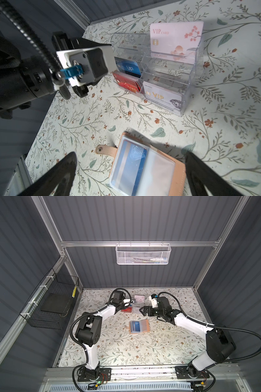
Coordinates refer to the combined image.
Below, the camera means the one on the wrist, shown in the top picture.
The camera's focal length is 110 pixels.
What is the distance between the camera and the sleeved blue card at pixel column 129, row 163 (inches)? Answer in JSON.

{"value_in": 9.1}

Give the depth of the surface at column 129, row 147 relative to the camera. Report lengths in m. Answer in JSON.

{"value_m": 0.240}

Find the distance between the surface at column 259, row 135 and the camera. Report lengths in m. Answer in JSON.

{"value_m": 0.164}

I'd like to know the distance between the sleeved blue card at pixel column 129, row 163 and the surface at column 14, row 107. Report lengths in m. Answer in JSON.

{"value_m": 0.219}

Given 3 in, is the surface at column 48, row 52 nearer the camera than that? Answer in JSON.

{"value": false}

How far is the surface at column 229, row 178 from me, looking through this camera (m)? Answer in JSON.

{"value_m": 0.167}

